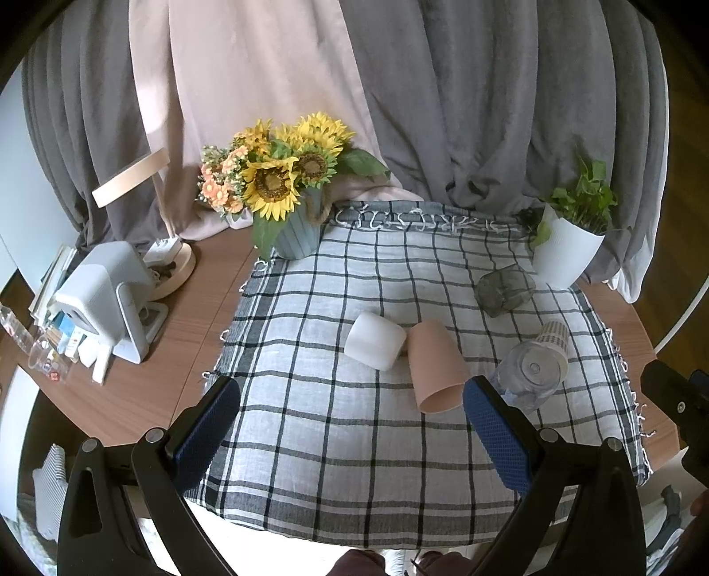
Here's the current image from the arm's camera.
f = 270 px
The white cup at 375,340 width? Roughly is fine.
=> It's about 7cm across.
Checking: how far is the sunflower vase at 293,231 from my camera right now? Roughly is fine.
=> It's about 47cm away.
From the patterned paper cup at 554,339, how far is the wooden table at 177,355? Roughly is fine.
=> Around 59cm, point to point.
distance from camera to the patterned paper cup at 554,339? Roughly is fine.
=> I'd say 30cm.
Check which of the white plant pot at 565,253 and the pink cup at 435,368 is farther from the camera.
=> The white plant pot is the farther one.
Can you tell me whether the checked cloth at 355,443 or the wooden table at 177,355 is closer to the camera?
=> I'd say the checked cloth.
